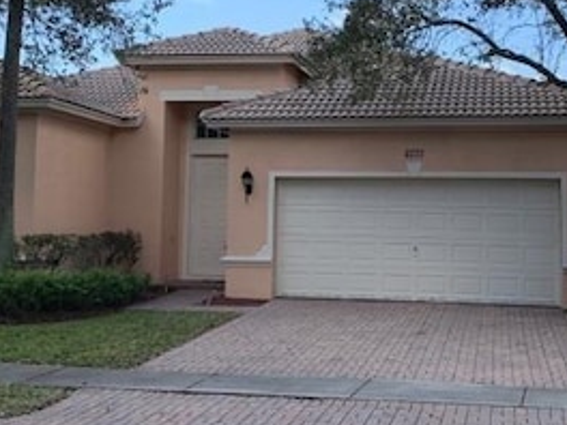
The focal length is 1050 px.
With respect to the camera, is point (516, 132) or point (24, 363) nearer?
point (24, 363)

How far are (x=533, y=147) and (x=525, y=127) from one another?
1.20 ft

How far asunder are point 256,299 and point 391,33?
5.59 m

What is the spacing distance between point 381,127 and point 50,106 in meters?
6.09

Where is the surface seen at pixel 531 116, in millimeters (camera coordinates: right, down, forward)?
(4205, -1619, 17583)

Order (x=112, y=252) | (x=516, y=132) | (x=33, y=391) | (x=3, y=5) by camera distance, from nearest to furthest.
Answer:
(x=33, y=391), (x=3, y=5), (x=516, y=132), (x=112, y=252)

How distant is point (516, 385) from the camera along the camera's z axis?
11.0m

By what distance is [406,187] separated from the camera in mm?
18604

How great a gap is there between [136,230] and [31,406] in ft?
41.0

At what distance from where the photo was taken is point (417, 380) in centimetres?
1119

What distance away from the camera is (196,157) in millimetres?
22479

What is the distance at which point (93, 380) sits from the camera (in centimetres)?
1119

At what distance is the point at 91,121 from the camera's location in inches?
842

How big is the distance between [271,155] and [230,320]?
4.09 m

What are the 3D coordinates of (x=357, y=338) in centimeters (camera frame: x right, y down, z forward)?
(100, 168, 1429)

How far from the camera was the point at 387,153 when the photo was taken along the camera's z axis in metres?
18.5

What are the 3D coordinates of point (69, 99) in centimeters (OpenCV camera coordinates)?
(-411, -218, 2026)

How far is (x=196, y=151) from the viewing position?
22.5 metres

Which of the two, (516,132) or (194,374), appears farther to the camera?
(516,132)

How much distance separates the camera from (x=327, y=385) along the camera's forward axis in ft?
35.8

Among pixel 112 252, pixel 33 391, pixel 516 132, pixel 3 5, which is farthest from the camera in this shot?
pixel 112 252

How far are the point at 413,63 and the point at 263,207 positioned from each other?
14.1 ft
